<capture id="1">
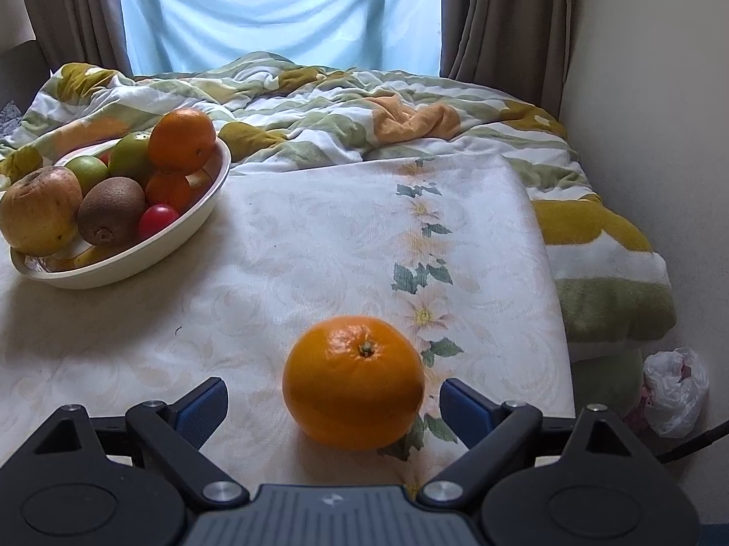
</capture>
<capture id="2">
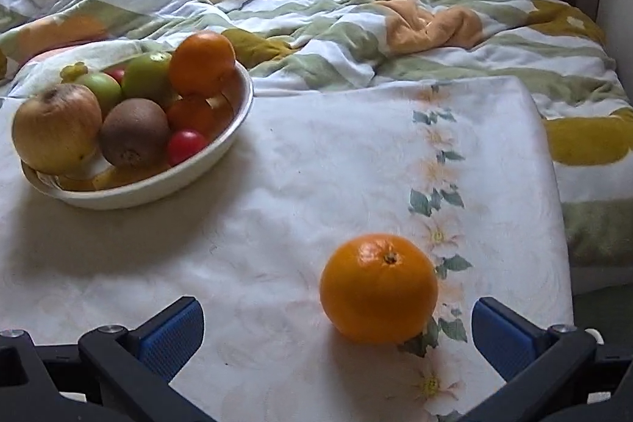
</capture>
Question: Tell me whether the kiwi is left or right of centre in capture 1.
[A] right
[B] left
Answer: [B]

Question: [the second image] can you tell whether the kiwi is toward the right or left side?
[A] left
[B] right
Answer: [A]

